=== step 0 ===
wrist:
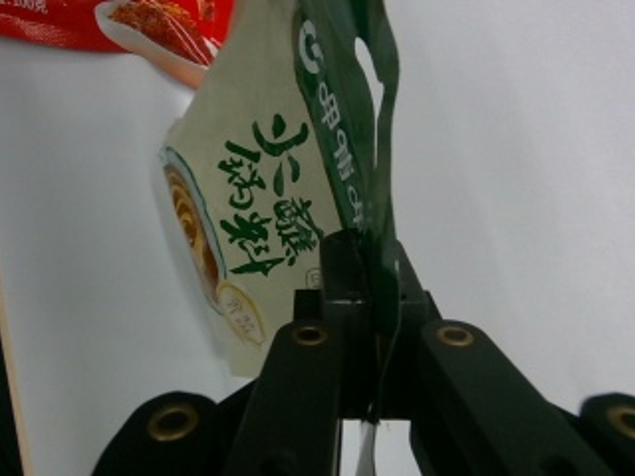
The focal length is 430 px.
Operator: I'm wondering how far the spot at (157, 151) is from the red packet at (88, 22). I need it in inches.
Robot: approx. 2.9 in
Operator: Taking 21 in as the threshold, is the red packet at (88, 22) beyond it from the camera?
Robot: no
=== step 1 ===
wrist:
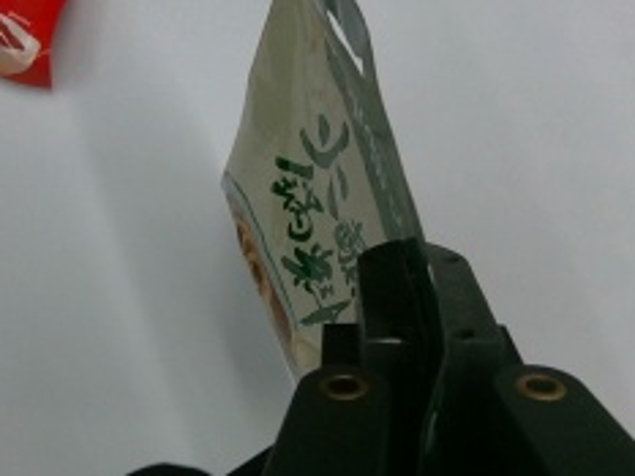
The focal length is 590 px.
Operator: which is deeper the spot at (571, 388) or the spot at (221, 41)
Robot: the spot at (221, 41)
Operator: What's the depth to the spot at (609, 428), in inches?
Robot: approx. 2.4 in
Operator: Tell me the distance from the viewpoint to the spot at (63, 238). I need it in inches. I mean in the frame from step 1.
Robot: approx. 10.5 in
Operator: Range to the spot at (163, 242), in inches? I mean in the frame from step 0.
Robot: approx. 8.7 in
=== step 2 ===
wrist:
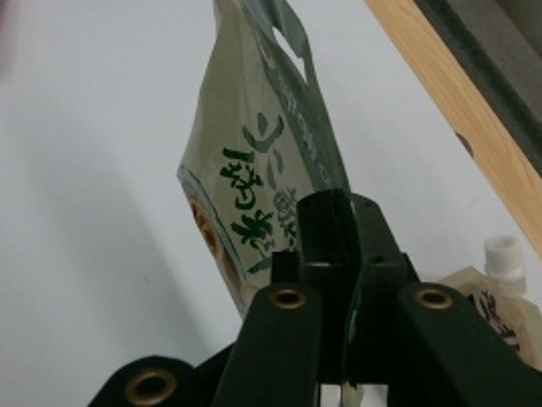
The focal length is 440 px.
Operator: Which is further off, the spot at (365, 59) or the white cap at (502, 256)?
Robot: the spot at (365, 59)
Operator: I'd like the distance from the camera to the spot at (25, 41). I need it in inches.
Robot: approx. 14.3 in
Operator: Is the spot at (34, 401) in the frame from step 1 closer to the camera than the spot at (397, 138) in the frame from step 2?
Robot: yes
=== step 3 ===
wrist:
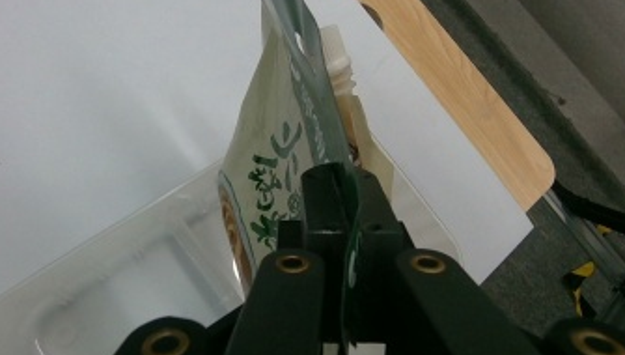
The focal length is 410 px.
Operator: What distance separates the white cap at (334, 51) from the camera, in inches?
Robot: approx. 6.6 in
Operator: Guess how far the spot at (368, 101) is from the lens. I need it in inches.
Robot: approx. 14.1 in
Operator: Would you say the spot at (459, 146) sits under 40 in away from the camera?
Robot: yes
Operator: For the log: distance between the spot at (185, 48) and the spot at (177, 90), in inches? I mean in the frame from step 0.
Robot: approx. 0.9 in
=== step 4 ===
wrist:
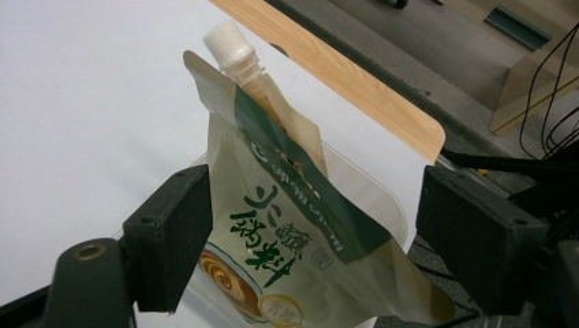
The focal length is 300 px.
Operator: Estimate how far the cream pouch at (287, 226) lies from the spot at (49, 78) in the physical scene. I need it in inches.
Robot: approx. 11.0 in
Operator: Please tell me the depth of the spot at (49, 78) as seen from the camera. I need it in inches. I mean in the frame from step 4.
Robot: approx. 10.8 in
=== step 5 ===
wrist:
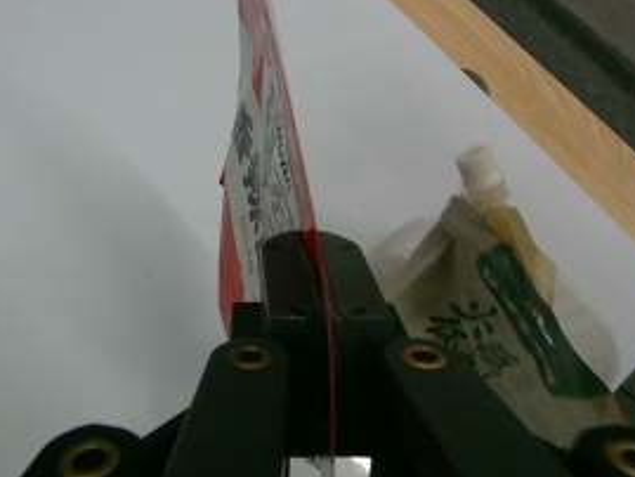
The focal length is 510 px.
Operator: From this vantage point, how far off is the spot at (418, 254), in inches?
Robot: approx. 11.9 in
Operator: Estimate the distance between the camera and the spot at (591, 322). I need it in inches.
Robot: approx. 12.4 in
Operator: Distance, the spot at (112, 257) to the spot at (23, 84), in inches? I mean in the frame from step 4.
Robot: approx. 12.0 in
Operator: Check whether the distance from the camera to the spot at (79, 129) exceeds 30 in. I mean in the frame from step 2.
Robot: no
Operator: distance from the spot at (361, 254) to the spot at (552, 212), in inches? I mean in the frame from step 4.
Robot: approx. 51.1 in
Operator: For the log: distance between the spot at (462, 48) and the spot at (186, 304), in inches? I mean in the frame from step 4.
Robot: approx. 73.5 in
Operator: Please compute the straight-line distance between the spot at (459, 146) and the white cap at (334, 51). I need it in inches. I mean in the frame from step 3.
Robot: approx. 9.6 in
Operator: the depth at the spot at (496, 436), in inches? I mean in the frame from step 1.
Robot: approx. 2.7 in
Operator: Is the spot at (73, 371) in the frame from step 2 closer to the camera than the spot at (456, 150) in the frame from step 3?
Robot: yes
